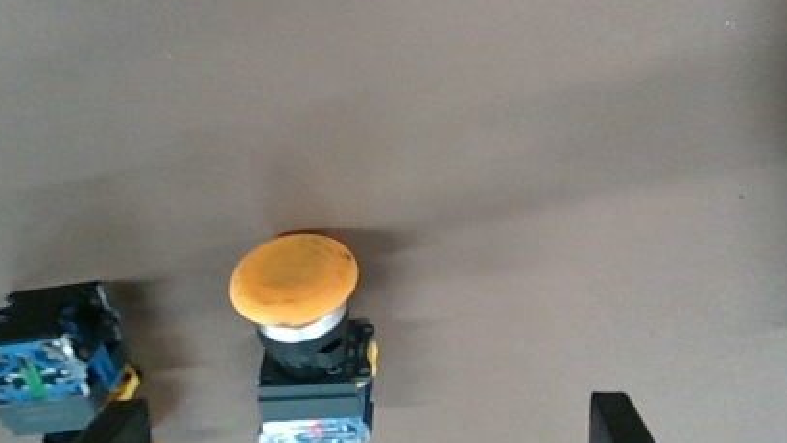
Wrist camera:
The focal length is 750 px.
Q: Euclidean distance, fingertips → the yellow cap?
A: Close to 6.9 cm.
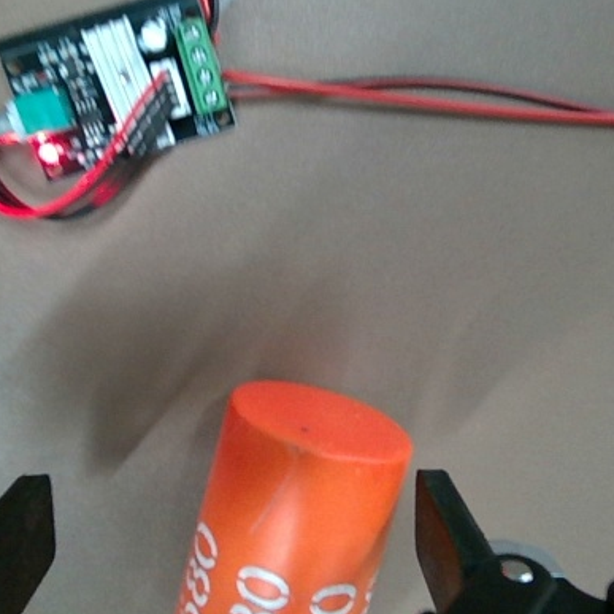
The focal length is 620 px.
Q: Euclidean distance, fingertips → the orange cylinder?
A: Close to 4.3 cm.
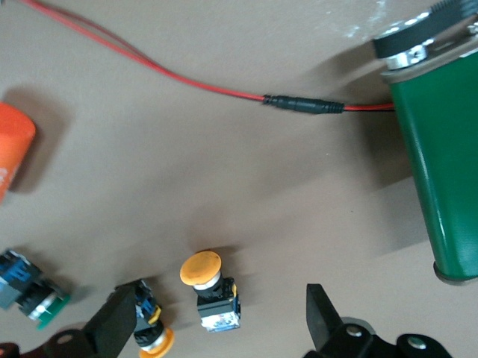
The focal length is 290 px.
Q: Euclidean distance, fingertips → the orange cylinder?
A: Close to 18.8 cm.
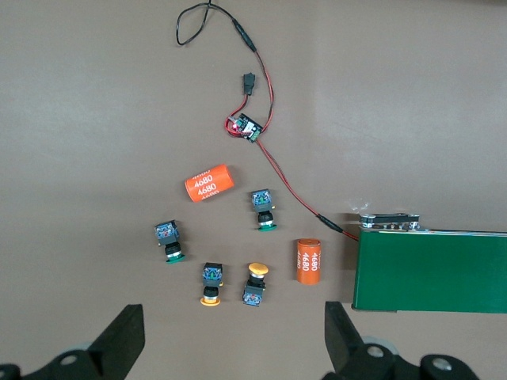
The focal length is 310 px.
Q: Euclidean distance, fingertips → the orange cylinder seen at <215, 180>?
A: Close to 40.4 cm.
